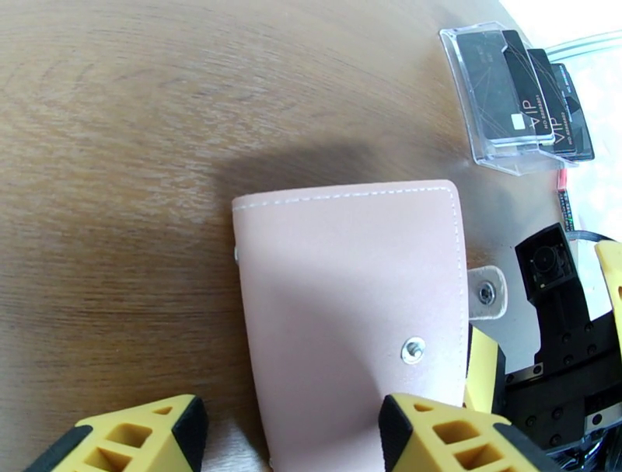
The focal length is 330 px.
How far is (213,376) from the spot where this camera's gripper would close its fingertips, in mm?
30

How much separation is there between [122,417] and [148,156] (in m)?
0.074

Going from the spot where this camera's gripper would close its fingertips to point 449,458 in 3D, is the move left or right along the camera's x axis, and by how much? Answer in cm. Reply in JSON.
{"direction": "right", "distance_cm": 2.9}

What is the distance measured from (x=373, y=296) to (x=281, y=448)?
55 millimetres

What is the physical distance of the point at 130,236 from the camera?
0.272 feet

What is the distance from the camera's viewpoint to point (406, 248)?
0.090m

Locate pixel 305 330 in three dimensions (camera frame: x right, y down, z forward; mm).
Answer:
(2, 23, 87)

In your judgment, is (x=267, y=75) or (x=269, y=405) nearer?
(x=269, y=405)

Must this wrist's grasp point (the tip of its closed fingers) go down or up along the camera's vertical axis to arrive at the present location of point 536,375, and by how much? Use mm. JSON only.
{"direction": "down", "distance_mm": 24}

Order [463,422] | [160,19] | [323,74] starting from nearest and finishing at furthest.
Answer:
[463,422] → [160,19] → [323,74]

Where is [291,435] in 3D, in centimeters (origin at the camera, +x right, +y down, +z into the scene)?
(-0.2, 5.7, 8.6)

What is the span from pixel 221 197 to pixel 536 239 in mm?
193

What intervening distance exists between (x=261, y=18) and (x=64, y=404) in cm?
15.3

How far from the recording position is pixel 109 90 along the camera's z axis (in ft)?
0.258

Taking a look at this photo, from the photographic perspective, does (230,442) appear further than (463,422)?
Yes

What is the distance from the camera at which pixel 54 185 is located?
7.1cm

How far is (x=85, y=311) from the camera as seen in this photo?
0.075 meters

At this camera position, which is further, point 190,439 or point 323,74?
point 323,74

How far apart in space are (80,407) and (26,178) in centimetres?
6.8

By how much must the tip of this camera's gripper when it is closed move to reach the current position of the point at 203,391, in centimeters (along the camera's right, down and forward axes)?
(-3.2, -0.3, 0.1)

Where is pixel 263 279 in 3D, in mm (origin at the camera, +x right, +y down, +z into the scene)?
(-9, 9, 85)

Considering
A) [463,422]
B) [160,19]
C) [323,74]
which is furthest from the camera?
[323,74]

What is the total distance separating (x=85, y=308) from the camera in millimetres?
75

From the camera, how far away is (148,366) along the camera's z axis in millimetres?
83

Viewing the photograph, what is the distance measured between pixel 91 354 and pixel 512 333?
27.0 cm

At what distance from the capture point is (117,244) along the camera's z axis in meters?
0.081

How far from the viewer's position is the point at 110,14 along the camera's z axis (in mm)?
76
